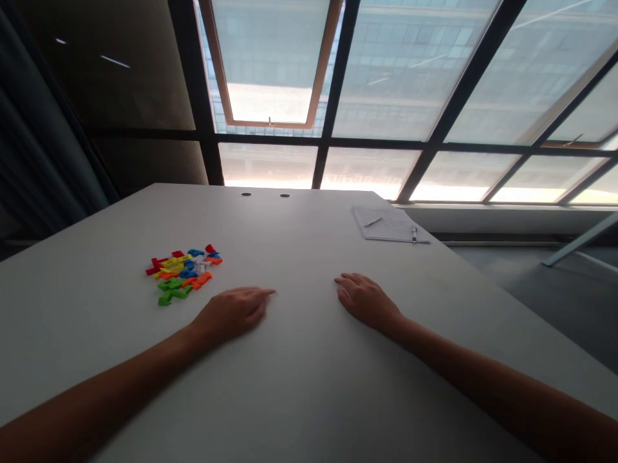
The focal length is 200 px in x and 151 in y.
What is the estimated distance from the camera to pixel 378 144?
5.165ft

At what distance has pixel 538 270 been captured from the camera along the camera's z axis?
1.950 meters

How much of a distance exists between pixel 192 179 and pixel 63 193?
2.762 ft

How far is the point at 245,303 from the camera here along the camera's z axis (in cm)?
34.4

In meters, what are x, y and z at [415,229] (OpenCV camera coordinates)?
(0.381, -0.008, 0.788)

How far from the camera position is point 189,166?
1.378 m

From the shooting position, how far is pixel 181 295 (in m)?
0.388

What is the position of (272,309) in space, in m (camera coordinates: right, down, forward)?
(-0.075, 0.208, 0.398)

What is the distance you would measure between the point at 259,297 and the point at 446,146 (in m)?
1.998

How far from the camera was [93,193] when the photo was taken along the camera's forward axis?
1.313 metres

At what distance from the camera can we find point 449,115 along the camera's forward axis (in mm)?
1482

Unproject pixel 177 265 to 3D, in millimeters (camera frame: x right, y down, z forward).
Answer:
(-326, 111, 461)

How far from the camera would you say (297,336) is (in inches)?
13.63

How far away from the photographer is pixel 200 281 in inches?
16.98
